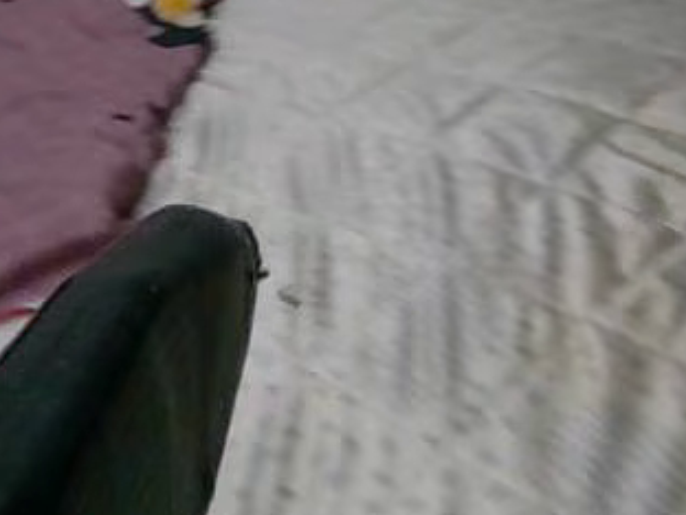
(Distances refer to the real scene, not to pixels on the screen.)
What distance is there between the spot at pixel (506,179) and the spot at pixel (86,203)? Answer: Around 24.6 cm.
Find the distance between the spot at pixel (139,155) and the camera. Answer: Around 61.6 cm.
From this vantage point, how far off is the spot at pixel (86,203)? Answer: Around 55.0 cm.
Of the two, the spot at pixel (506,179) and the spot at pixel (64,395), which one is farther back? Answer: The spot at pixel (506,179).
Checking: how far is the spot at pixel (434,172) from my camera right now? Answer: Around 55.7 cm.
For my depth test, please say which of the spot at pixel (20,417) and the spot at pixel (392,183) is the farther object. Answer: The spot at pixel (392,183).
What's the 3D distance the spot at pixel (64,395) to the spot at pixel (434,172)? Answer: Around 49.9 cm.
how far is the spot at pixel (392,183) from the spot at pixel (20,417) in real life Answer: Around 49.7 cm.
